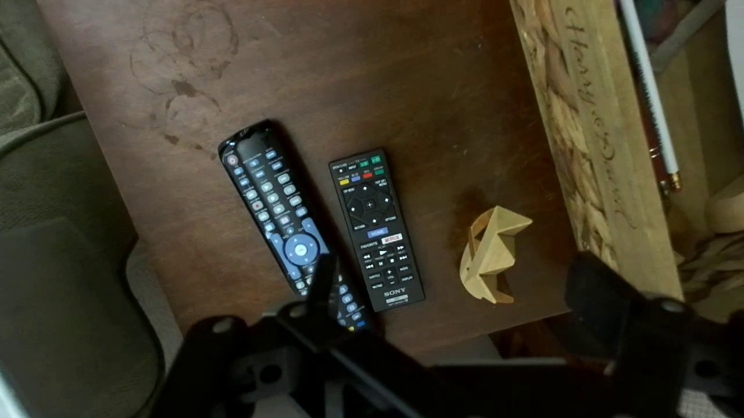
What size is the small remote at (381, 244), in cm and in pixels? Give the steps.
True span ≈ 12.8 cm
Edge pixels: (355, 155), (399, 305)
Apparent span = √((399 - 355)² + (305 - 155)²) = 156 px
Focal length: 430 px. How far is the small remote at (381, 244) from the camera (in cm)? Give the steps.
Depth = focal length × true span / apparent span = 430 × 12.8 / 156 = 35.3 cm
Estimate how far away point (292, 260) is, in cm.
33.4
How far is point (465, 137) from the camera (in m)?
0.34
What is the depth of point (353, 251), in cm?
36.2
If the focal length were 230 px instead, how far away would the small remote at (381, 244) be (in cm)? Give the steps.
Depth = focal length × true span / apparent span = 230 × 12.8 / 156 = 18.9 cm
